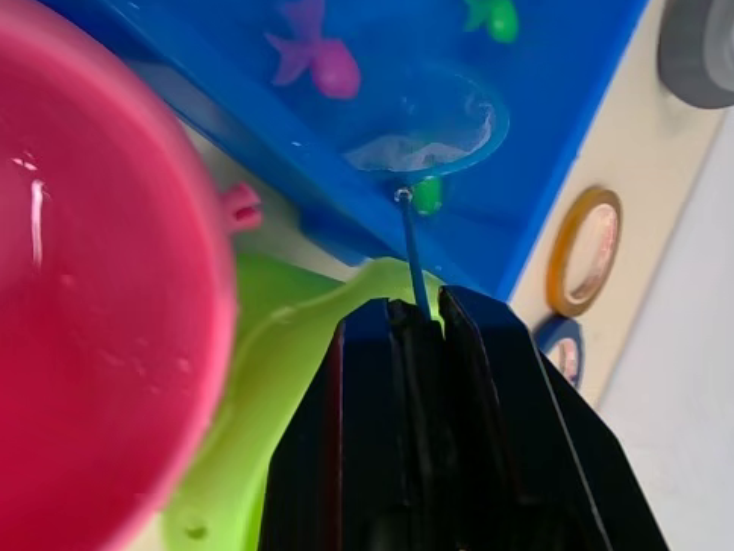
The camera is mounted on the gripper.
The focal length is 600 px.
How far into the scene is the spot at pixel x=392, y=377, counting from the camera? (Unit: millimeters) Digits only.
67

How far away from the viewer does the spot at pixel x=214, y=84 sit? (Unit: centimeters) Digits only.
13.1

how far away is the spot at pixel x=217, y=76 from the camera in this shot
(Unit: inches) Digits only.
5.1

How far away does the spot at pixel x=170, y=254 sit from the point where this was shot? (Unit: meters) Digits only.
0.133

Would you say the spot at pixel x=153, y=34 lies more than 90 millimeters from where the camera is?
Yes.

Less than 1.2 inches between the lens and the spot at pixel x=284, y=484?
No.

